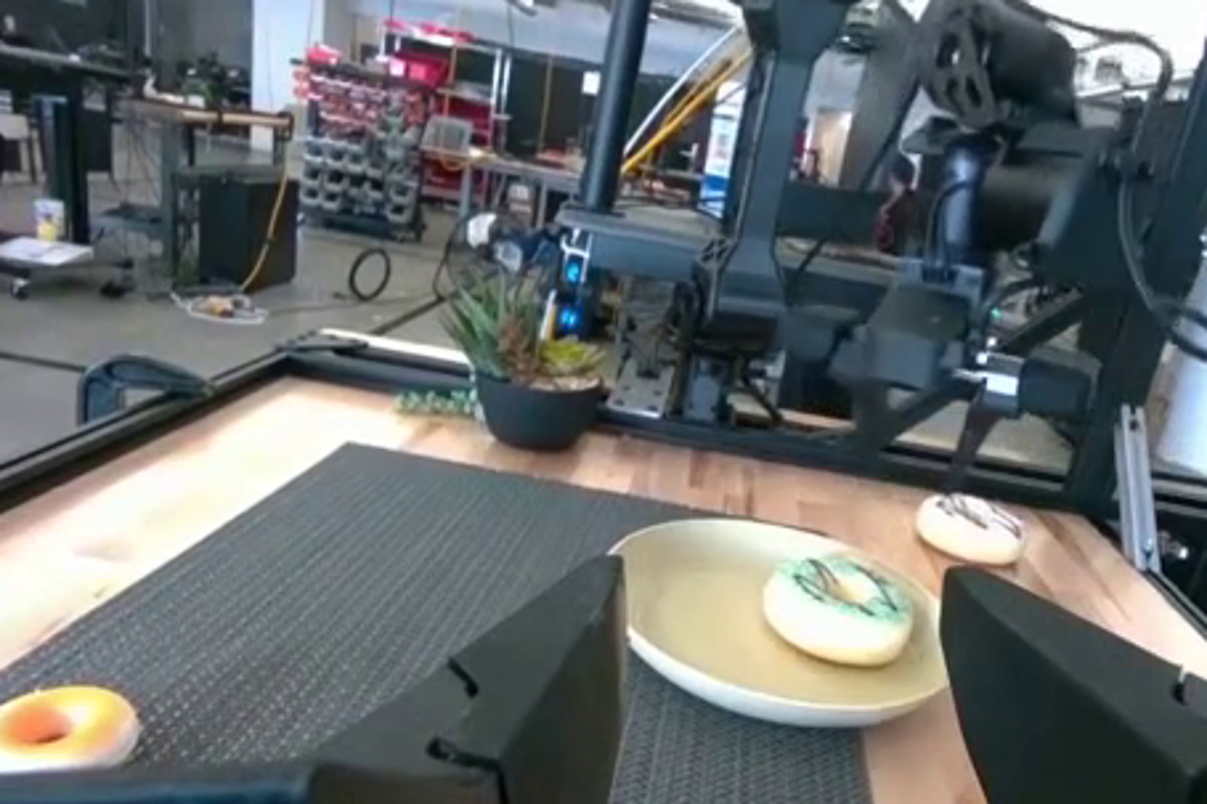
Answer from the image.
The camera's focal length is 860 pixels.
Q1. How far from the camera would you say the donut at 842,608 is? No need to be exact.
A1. Estimated at 0.44 meters.

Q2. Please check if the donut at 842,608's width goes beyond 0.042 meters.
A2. Yes

